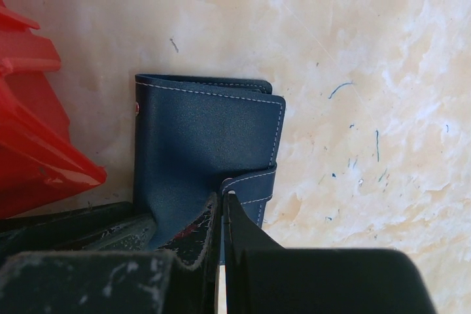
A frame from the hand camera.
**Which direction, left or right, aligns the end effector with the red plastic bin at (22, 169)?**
left

